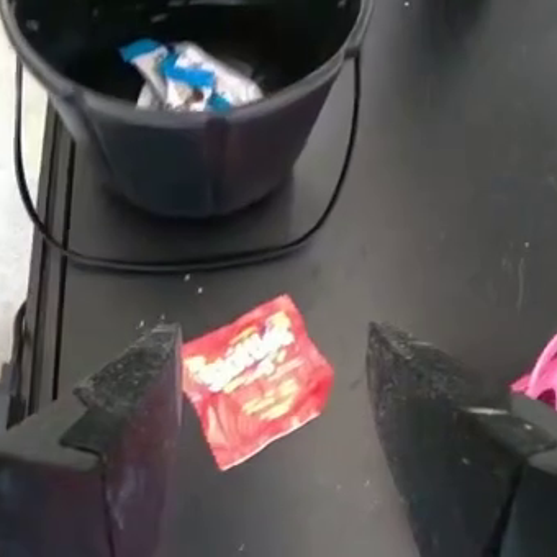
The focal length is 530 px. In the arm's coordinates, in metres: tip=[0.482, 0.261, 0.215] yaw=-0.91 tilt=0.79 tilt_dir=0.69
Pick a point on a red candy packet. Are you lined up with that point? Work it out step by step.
Red candy packet: at (256, 369)
Going straight down, the gripper lands at: (257, 445)
Gap right in the image ≈ 0.000 m
Gap up in the image ≈ 0.042 m
Image right, in the arm's axes = (cos(yaw), sin(yaw)) = (cos(-0.91), sin(-0.91)) = (0.614, -0.790)
Image up, in the arm's axes = (-sin(yaw), cos(yaw)) = (0.790, 0.614)
Move = gap right × image right + gap up × image up = 0.000 × (0.614, -0.790) + 0.042 × (0.790, 0.614) = (0.033, 0.026) m
New position = tip + move = (0.482, 0.261) + (0.033, 0.026) = (0.515, 0.287) m
Length of the move = √(0.033² + 0.026²) = 0.042 m
Lined up (within 0.02 m)? 0.042 ≥ 0.02, so no
